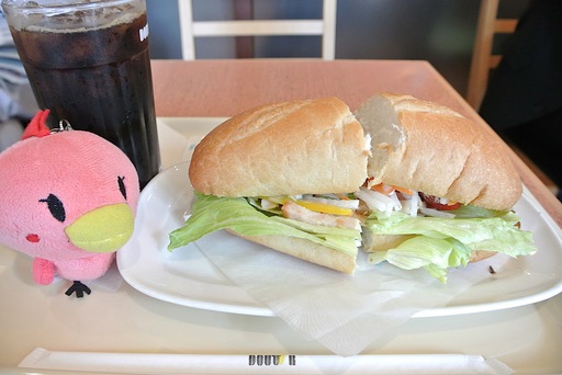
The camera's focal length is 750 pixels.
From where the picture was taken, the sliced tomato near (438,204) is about 39cm away.
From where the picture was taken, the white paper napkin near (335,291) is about 34cm away.
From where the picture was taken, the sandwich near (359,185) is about 37cm away.
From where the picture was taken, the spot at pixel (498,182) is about 37cm away.
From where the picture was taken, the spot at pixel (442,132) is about 37cm away.
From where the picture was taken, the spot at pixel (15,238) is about 31cm away.
